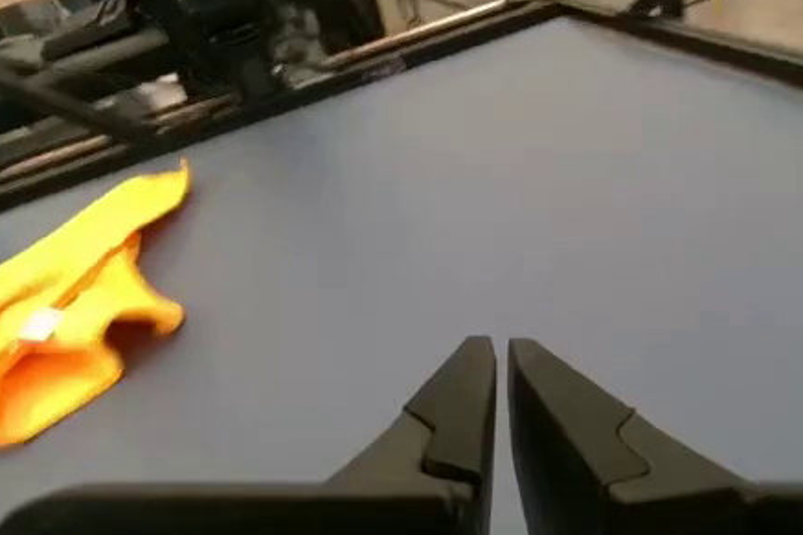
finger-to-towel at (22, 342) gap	34 centimeters
